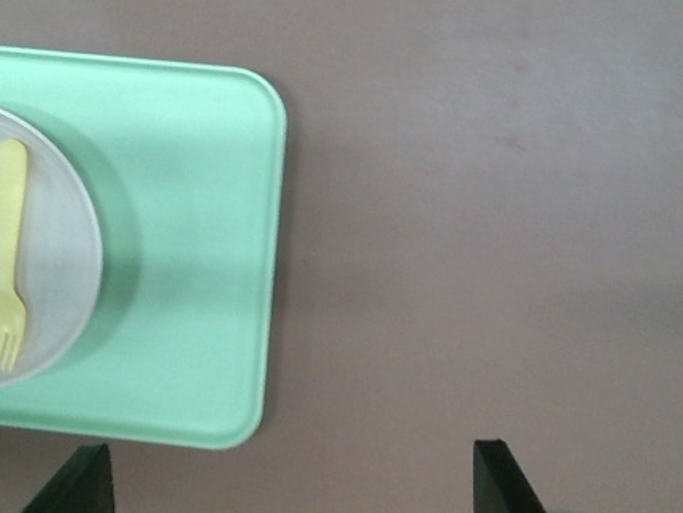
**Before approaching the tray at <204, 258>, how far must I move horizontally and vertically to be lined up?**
left 7.6 centimetres, up 0.9 centimetres

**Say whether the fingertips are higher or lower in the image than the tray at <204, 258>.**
lower

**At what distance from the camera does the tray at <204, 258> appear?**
approximately 42.4 centimetres

